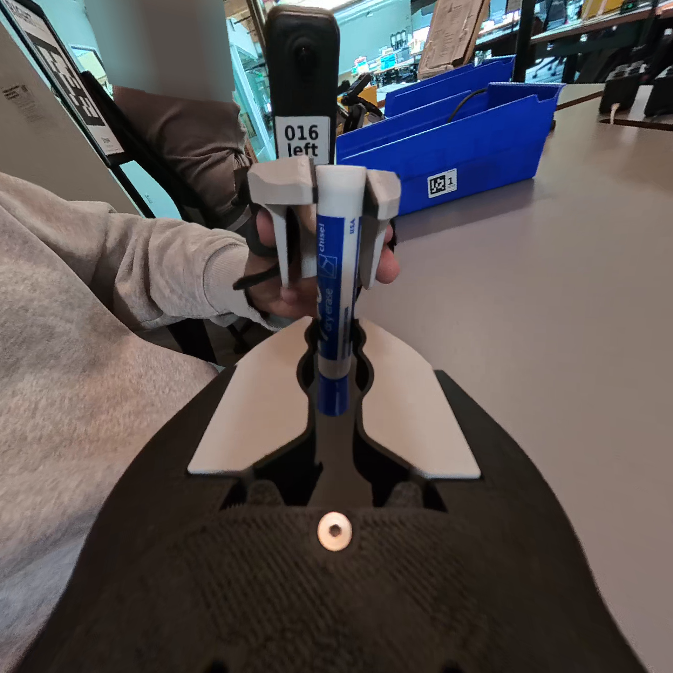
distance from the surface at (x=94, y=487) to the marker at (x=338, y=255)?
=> 21.9 cm
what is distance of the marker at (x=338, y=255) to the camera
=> 11.0 cm
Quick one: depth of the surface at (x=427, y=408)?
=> 8.2 cm
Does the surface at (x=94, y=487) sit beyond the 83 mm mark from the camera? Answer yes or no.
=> yes
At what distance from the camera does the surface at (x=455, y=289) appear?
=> 28.3 cm
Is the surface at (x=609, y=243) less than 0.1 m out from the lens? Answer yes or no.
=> no
